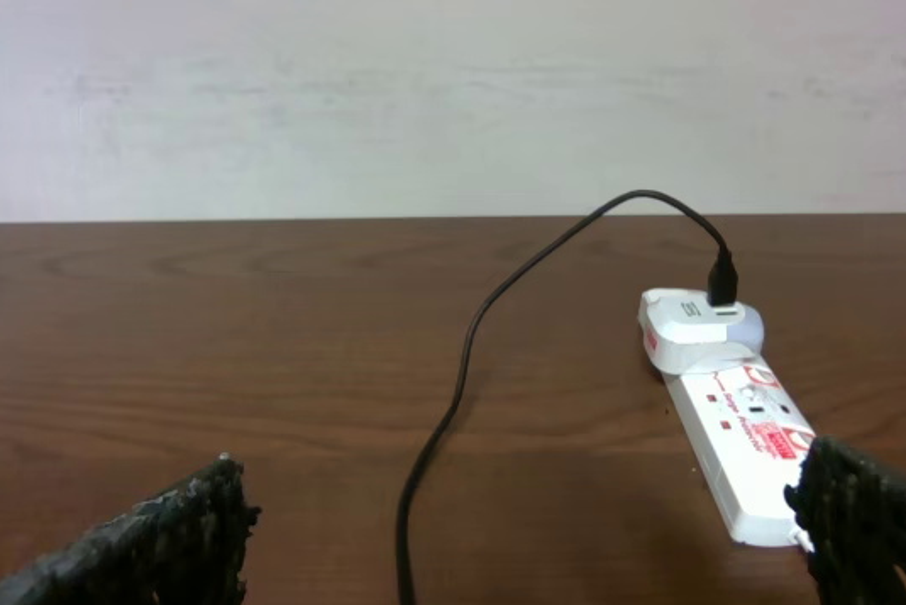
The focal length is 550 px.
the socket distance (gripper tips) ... 240 millimetres
